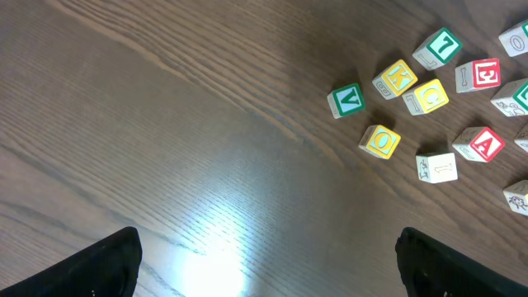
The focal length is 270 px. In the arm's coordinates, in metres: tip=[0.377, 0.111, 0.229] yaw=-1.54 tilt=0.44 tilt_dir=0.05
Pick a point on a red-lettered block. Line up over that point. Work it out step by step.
Red-lettered block: at (477, 75)
Spot straight below the gripper: (267, 173)
Gap right in the image ≈ 0.230 m
Gap up in the image ≈ 0.114 m
Image right, in the arm's axes = (cos(yaw), sin(yaw)) = (cos(-1.54), sin(-1.54)) = (0.031, -1.000)
Image up, in the arm's axes = (-sin(yaw), cos(yaw)) = (1.000, 0.031)
Move = gap right · image right + gap up · image up = 0.230 · (0.031, -1.000) + 0.114 · (1.000, 0.031) = (0.121, -0.226) m
Goal = tip + move = (0.377, 0.111) + (0.121, -0.226) = (0.498, -0.115) m
Length of the move = √(0.121² + (-0.226)²) = 0.256 m
Lined up already (within 0.02 m)? 0.256 ≥ 0.02, so no
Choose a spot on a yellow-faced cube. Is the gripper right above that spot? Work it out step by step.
Yellow-faced cube: at (380, 140)
Spot straight below the gripper: (267, 173)
Gap right in the image ≈ 0.126 m
Gap up in the image ≈ 0.041 m
Image right, in the arm's axes = (cos(yaw), sin(yaw)) = (cos(-1.54), sin(-1.54)) = (0.031, -1.000)
Image up, in the arm's axes = (-sin(yaw), cos(yaw)) = (1.000, 0.031)
Move = gap right · image right + gap up · image up = 0.126 · (0.031, -1.000) + 0.041 · (1.000, 0.031) = (0.045, -0.125) m
Goal = tip + move = (0.377, 0.111) + (0.045, -0.125) = (0.422, -0.014) m
Length of the move = √(0.045² + (-0.125)²) = 0.133 m
Lined up (within 0.02 m)? 0.133 ≥ 0.02, so no
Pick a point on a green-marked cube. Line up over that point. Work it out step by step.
Green-marked cube: at (345, 98)
Spot straight below the gripper: (267, 173)
Gap right in the image ≈ 0.086 m
Gap up in the image ≈ 0.087 m
Image right, in the arm's axes = (cos(yaw), sin(yaw)) = (cos(-1.54), sin(-1.54)) = (0.031, -1.000)
Image up, in the arm's axes = (-sin(yaw), cos(yaw)) = (1.000, 0.031)
Move = gap right · image right + gap up · image up = 0.086 · (0.031, -1.000) + 0.087 · (1.000, 0.031) = (0.090, -0.083) m
Goal = tip + move = (0.377, 0.111) + (0.090, -0.083) = (0.467, 0.028) m
Length of the move = √(0.090² + (-0.083)²) = 0.122 m
Lined up already (within 0.02 m)? 0.122 ≥ 0.02, so no
